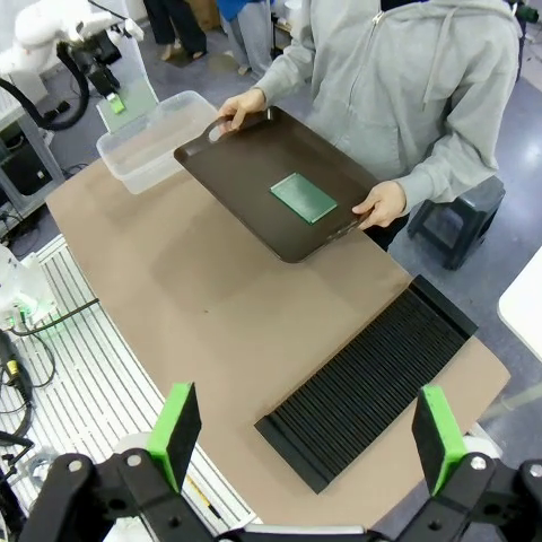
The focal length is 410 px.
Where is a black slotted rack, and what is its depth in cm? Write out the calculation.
Location: (375, 379)
Edges: (340, 351), (400, 414)
Span in pixels = sqrt((400 - 340)^2 + (414 - 351)^2) = 87 px
Real span: about 17.8 cm
Distance = focal length * real span / span in pixels = 410 * 17.8 / 87 = 83.9 cm
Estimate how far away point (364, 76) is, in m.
0.737
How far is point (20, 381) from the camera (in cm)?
89.1
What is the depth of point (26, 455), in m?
0.828
